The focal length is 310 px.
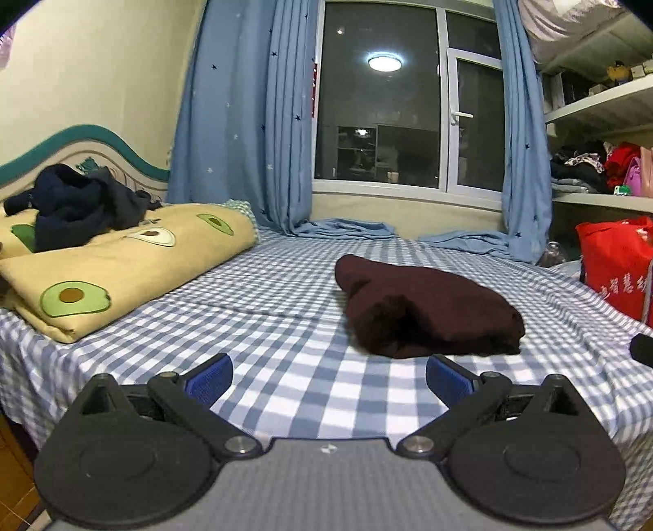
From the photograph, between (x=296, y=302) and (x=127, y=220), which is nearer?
(x=296, y=302)

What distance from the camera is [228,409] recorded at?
0.948ft

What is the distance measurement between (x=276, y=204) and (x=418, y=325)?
133.0cm

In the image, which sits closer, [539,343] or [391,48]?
[539,343]

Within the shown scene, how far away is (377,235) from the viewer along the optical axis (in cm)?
159.5

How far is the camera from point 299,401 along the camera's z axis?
0.315 metres

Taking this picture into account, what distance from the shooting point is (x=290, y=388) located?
33.6 cm

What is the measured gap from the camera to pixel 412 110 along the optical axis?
1.631 m

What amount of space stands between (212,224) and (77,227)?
0.439m

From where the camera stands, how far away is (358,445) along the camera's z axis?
0.060 metres

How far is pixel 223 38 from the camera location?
1422 millimetres

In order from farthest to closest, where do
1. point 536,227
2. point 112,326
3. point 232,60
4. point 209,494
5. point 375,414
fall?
1. point 232,60
2. point 536,227
3. point 112,326
4. point 375,414
5. point 209,494

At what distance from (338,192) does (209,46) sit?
54.54 inches

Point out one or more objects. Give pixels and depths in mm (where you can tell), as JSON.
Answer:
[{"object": "red bag", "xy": [612, 265]}, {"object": "folded yellow avocado-print quilt", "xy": [122, 265], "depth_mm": 548}, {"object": "blue checked bed sheet", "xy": [265, 286], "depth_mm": 714}, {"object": "dark maroon garment", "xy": [428, 306], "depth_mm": 413}]

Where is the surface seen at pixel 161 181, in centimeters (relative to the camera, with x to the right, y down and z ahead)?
(-107.8, -64.1, 161.7)

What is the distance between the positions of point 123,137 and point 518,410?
6.089 ft

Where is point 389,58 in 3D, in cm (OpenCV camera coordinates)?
(36.8, -147.0, 155.7)

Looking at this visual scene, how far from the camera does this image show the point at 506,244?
1373mm
